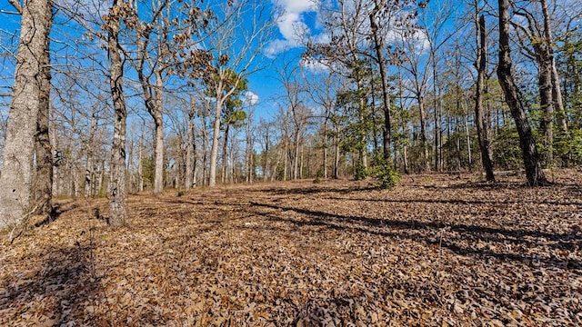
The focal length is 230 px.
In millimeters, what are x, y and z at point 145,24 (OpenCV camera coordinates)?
(-2542, -2431, 4055)

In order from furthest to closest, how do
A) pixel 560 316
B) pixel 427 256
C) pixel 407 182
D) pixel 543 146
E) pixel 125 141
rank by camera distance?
pixel 407 182 → pixel 543 146 → pixel 125 141 → pixel 427 256 → pixel 560 316

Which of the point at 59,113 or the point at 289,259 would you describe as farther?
the point at 59,113

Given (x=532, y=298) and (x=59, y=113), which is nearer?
(x=532, y=298)

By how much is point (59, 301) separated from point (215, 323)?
1.94m

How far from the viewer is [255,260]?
389 cm

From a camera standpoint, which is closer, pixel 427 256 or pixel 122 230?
pixel 427 256

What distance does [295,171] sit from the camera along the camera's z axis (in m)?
24.9

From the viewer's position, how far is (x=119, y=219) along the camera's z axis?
533cm

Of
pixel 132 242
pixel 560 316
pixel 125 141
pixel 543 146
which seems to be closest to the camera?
pixel 560 316

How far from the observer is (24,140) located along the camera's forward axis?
4535 mm

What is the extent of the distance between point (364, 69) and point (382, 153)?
4854 mm

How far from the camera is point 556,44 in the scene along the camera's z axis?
4.87m

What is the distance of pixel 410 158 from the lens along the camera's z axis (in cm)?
3353

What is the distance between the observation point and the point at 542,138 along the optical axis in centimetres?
689

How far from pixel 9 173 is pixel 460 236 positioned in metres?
8.66

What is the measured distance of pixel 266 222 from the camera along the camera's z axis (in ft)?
19.7

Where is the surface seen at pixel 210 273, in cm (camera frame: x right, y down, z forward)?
(-120, 165, 345)

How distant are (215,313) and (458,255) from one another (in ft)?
12.3

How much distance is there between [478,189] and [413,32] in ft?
19.9

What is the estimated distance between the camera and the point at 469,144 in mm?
23891

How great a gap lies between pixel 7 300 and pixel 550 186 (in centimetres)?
1132

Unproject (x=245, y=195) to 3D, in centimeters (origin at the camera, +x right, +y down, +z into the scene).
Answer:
(-207, 149, 1066)
